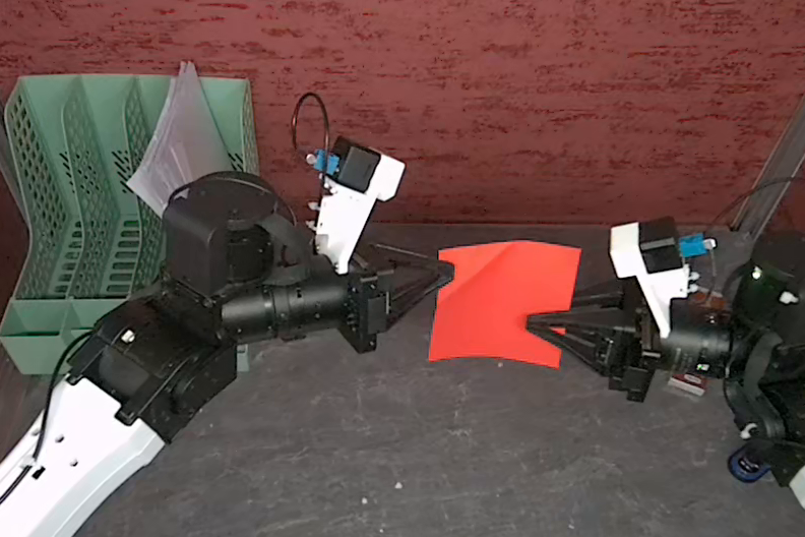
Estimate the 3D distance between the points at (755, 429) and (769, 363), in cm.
5.0
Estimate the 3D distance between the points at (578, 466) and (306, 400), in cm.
37.5
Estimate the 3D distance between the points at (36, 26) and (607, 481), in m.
0.97
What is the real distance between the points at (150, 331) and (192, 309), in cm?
3.1
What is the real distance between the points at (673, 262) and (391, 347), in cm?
57.3
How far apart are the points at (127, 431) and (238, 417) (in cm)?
57.3
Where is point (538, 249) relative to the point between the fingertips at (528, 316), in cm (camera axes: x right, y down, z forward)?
0.2, -5.6, -2.8
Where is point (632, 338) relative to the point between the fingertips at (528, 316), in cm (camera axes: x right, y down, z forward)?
8.1, 1.7, -2.4
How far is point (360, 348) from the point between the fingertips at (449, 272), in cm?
11.2
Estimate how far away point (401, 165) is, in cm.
53.1
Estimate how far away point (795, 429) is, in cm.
51.0
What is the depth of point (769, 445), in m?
0.53
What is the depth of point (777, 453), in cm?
52.5
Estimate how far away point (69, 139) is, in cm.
102.0
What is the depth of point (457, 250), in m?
0.59
